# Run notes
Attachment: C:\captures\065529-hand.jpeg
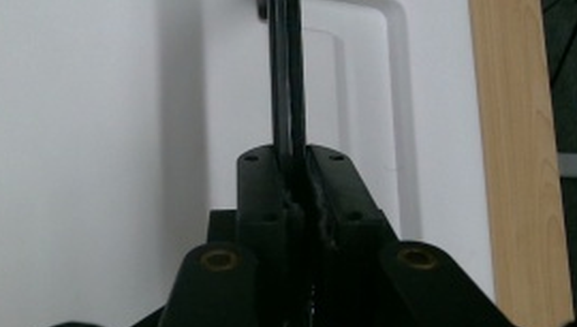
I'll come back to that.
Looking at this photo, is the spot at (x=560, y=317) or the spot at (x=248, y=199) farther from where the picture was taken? The spot at (x=560, y=317) is deeper.
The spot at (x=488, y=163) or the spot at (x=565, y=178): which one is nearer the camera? The spot at (x=488, y=163).
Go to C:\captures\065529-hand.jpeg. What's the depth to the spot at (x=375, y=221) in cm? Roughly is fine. Around 8 centimetres.
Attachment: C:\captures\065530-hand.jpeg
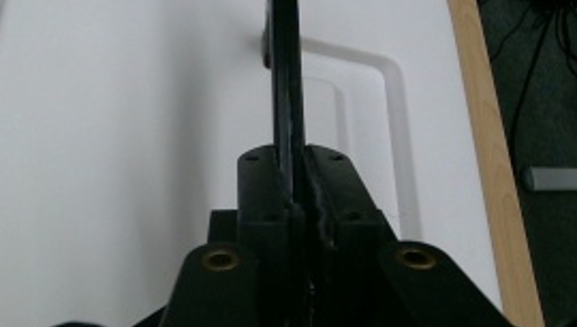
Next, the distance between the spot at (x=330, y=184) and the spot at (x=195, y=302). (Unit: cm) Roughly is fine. It comes to 4 centimetres.
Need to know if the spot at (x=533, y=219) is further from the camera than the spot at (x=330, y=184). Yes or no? yes
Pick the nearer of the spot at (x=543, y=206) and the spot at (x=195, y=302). The spot at (x=195, y=302) is closest.
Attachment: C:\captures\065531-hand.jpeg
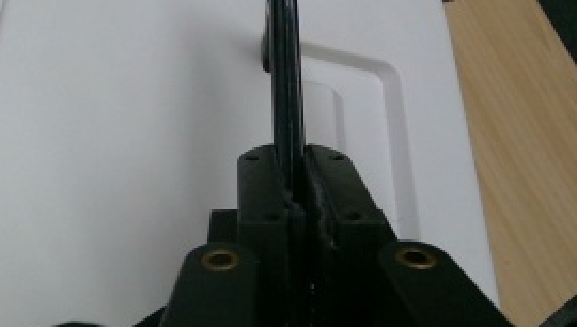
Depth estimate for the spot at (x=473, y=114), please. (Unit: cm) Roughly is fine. That's 34 centimetres.
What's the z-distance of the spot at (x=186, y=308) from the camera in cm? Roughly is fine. Depth: 6 centimetres.
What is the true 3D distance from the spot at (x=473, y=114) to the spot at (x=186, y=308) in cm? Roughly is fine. Around 32 centimetres, point to point.
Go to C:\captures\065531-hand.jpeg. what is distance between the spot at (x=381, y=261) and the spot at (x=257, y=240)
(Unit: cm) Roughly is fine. ~2 centimetres
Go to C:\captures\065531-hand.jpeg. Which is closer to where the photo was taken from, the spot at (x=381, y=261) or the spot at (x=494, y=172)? The spot at (x=381, y=261), by the look of it.
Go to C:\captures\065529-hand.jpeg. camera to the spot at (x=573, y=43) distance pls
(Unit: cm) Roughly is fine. Roughly 141 centimetres.
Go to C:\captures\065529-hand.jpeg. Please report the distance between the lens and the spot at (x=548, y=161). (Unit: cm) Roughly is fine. It's 41 centimetres away.
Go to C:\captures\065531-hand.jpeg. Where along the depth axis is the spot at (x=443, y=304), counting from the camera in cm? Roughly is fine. About 6 centimetres from the camera.
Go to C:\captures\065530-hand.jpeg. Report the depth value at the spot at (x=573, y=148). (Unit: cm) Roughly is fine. 150 centimetres.
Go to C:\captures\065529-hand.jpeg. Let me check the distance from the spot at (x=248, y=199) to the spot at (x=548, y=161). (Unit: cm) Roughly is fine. About 40 centimetres.
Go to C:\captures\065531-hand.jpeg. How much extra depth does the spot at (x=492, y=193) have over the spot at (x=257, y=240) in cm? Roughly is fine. 26 centimetres.
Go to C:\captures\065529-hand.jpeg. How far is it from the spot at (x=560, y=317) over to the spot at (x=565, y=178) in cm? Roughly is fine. Looks like 109 centimetres.
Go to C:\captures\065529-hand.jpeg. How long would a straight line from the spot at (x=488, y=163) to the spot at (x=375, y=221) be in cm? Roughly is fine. That's roughly 34 centimetres.
